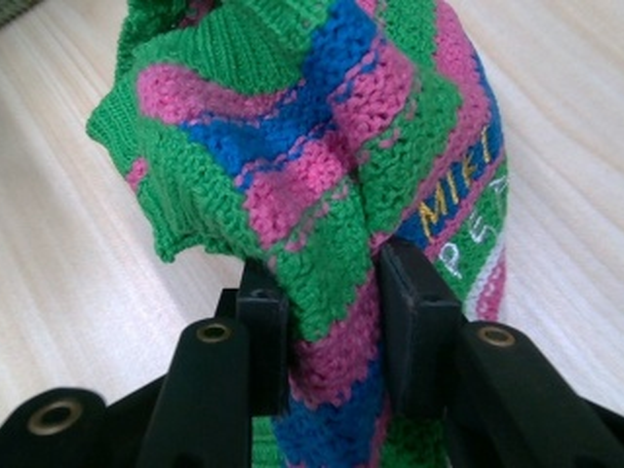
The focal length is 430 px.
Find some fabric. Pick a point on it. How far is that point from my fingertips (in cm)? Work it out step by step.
Where the fingertips would meet: at (321, 258), depth ≈ 11.2 cm
Fabric: at (295, 121), depth ≈ 8.8 cm
Forward = object depth − fingertip depth = 8.8 − 11.2 = -2.4 cm
Right of the fingertips ≈ -0.7 cm
Down from the fingertips ≈ -3.0 cm
Distance = √(forward² + right² + down²) = √((-2.4)² + (-0.7)² + (-3.0)²) = 3.9 cm
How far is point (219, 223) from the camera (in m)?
0.076
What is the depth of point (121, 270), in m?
0.180
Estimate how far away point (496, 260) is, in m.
0.125
